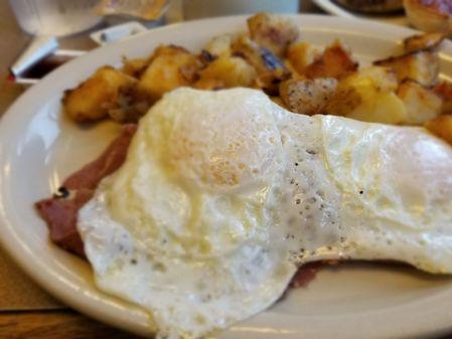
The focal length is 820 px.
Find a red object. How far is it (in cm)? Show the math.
Position in the image: (81, 193)
Edge pixels: (50, 239), (129, 125)
Apparent size = sqrt((129 - 50)^2 + (239 - 125)^2) = 139 px
Real size: about 6.3 cm
Depth = focal length * real size / apparent size = 820 * 6.3 / 139 = 37.2 cm
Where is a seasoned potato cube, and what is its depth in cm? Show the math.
Position in the image: (368, 98)
Edge pixels: (334, 94), (404, 104)
Apparent size = sqrt((404 - 334)^2 + (104 - 94)^2) = 71 px
Real size: about 3.0 cm
Depth = focal length * real size / apparent size = 820 * 3.0 / 71 = 34.6 cm
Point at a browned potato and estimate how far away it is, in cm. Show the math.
Position in the image: (97, 95)
Edge pixels: (67, 114), (127, 74)
Apparent size = sqrt((127 - 67)^2 + (114 - 74)^2) = 72 px
Real size: about 3.8 cm
Depth = focal length * real size / apparent size = 820 * 3.8 / 72 = 43.3 cm
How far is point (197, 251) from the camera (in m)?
0.343
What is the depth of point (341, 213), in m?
0.342
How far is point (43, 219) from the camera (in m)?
0.363
